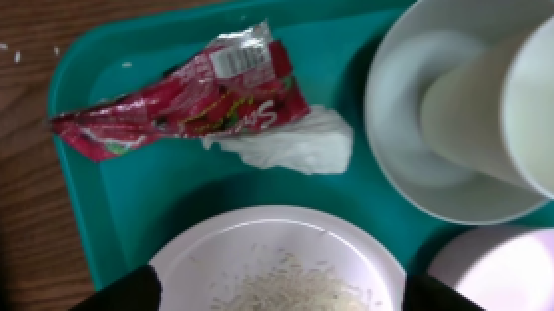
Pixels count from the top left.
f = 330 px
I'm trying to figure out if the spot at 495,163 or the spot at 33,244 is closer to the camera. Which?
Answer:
the spot at 495,163
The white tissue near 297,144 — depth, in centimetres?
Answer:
roughly 17.2 centimeters
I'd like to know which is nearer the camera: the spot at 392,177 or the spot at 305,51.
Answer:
the spot at 392,177
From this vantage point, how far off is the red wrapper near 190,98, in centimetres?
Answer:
roughly 18.3 centimeters
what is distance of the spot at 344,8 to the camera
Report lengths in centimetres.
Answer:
roughly 19.9 centimeters
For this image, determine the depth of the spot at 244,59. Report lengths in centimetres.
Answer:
roughly 18.8 centimeters
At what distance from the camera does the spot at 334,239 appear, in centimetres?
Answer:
roughly 19.9 centimeters
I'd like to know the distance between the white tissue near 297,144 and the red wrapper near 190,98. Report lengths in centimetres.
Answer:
roughly 6.4 centimeters
